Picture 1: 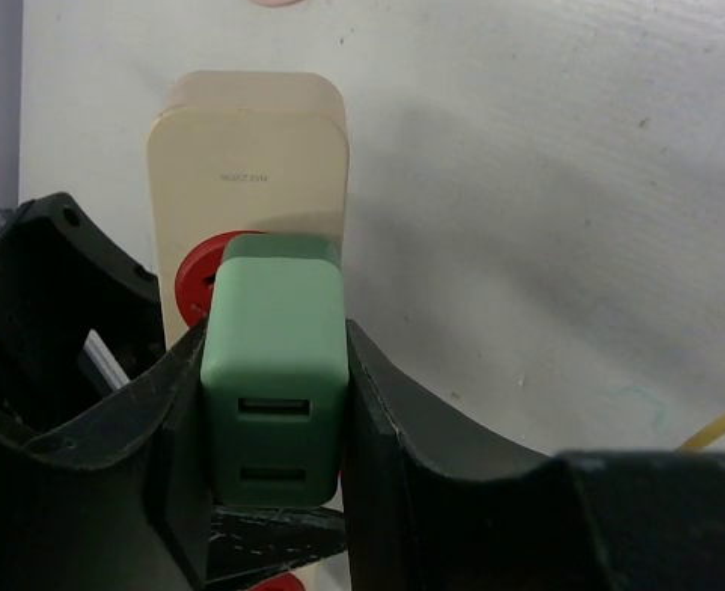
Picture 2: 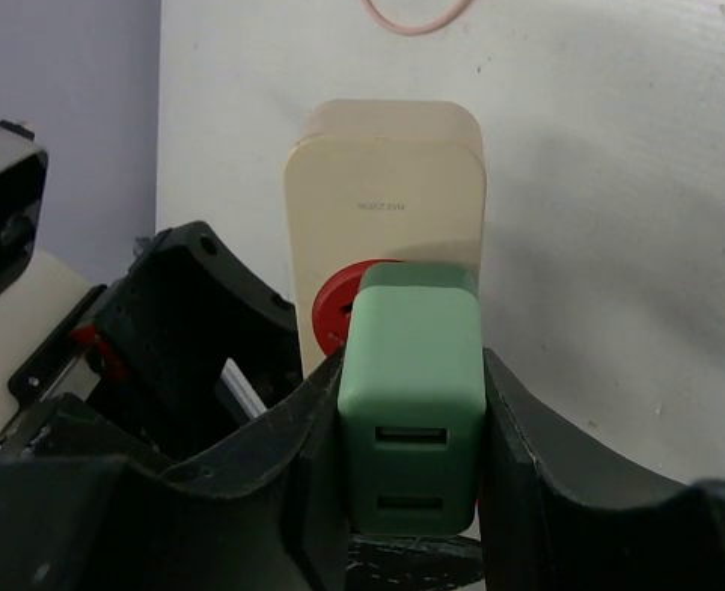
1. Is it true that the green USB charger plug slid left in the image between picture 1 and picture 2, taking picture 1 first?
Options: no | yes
no
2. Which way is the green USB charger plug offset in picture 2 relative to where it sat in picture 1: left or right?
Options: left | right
right
